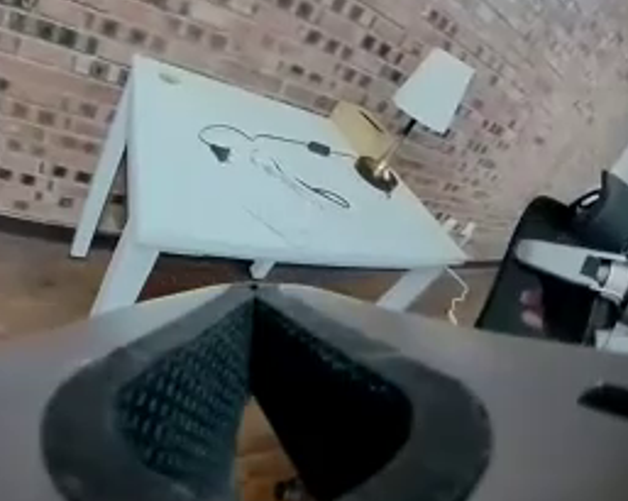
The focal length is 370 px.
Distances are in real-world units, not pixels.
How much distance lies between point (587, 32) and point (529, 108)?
0.527 m

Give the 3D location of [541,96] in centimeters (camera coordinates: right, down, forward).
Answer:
(121.8, -70.3, 172.0)

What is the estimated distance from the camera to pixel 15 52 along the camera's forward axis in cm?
62.1

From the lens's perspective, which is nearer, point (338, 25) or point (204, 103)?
point (204, 103)

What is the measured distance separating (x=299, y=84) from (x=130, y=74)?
521 millimetres

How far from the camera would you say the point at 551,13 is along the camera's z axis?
1303 millimetres

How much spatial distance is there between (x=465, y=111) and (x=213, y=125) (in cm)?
121.9

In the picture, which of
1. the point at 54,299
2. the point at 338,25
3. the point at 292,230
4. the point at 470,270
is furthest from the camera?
the point at 470,270

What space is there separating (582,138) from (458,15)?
6.239ft

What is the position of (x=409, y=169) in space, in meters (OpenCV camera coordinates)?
(0.428, -0.339, 1.632)

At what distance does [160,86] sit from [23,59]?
382mm

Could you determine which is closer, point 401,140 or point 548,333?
point 548,333

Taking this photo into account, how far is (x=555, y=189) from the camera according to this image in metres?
2.754

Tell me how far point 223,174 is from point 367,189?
1.389ft

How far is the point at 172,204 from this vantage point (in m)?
0.503

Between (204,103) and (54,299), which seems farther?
(54,299)

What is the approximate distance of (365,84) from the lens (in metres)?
1.155

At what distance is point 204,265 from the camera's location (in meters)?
1.467

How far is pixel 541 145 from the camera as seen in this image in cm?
210.2

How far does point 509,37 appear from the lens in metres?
1.295

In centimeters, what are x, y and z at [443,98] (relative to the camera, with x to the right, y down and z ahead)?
(32.6, -34.6, 84.0)

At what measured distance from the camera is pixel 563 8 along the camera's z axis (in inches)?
51.97

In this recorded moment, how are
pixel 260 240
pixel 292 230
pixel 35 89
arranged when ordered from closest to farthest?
pixel 260 240 → pixel 292 230 → pixel 35 89
